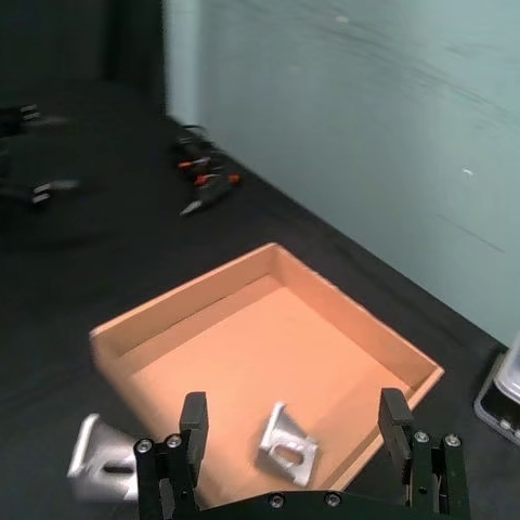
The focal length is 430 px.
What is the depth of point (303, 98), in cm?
86.8
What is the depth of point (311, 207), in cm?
95.9
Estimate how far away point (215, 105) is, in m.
1.09
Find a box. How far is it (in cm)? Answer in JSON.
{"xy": [258, 333], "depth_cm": 39.6}
